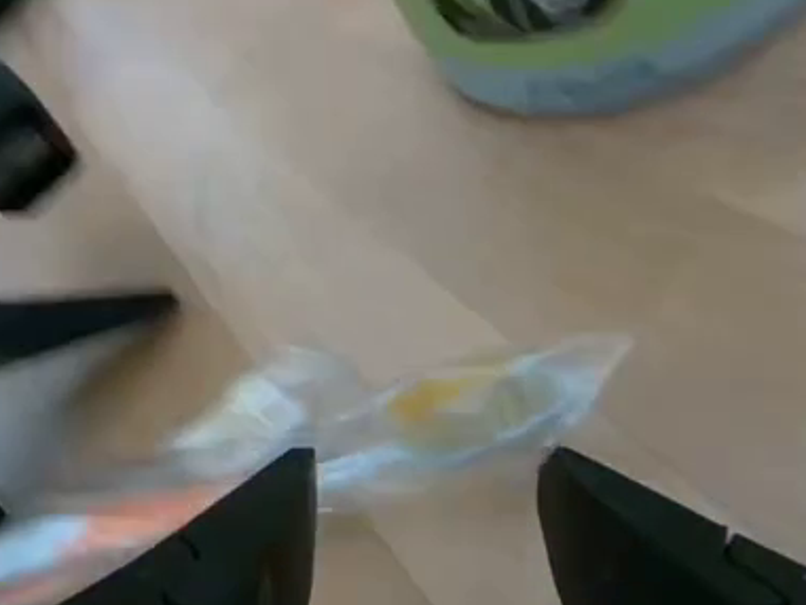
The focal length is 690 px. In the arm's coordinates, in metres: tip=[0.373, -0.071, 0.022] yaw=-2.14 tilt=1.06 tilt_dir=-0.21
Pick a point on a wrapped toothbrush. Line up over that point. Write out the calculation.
Wrapped toothbrush: at (419, 422)
Going straight down, the gripper lands at: (490, 524)
Error right in the picture ~ -0.013 m
Error up in the picture ~ 0.025 m
Picture right, in the arm's axes = (cos(yaw), sin(yaw)) = (cos(-2.14), sin(-2.14)) = (-0.539, -0.842)
Picture up, in the arm's axes = (-sin(yaw), cos(yaw)) = (0.842, -0.539)
Move = error right * picture right + error up * picture up = -0.013 * (-0.539, -0.842) + 0.025 * (0.842, -0.539) = (0.028, -0.003) m
Target = tip + move = (0.373, -0.071) + (0.028, -0.003) = (0.401, -0.074) m
Distance to move = sqrt(0.028**2 + (-0.003)**2) = 0.028 m
Lined up already (within 0.02 m)? 0.028 >= 0.02, so no
